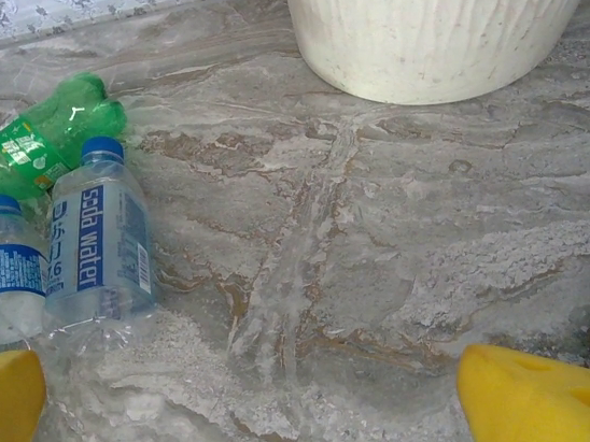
Hey, is the blue-capped bottle at column 100, row 296 within 0.4 meters of your fingertips right now?
yes
Which side would I find the free green bottle at column 22, row 160 on relative to my fingers, left or right? Reply in plain English.
With respect to the fingers, the free green bottle at column 22, row 160 is located on the left.
How far away along the pointing direction is the free green bottle at column 22, row 160 from the gripper fingertips? Measure in m. Reply in plain English.
In the gripper's forward direction, the gap from the tips to the free green bottle at column 22, row 160 measures 0.242 meters.
